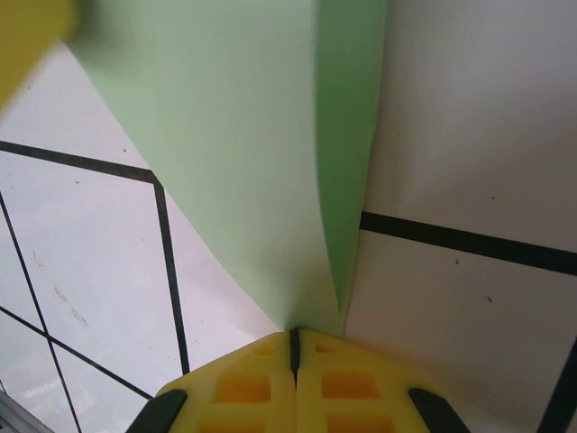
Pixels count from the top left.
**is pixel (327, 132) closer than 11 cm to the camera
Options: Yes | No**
Yes

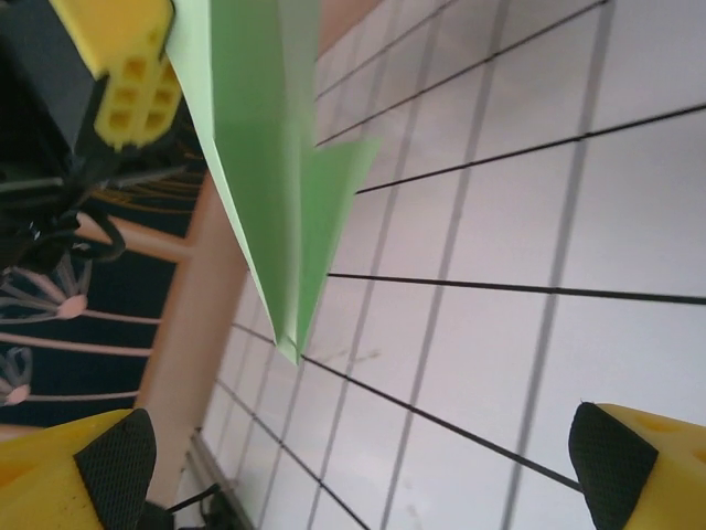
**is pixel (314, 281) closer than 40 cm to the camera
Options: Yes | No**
Yes

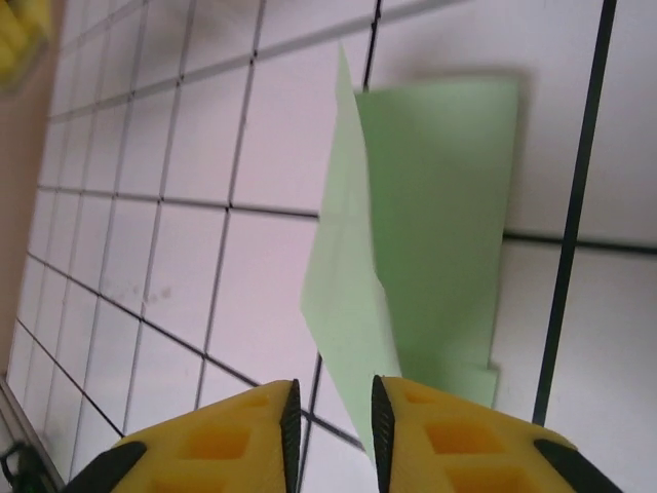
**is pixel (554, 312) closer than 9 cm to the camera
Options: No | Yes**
No

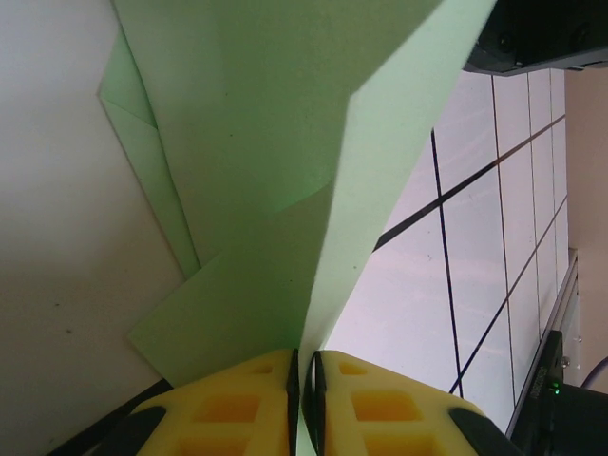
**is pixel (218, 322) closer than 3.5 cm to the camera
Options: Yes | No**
No

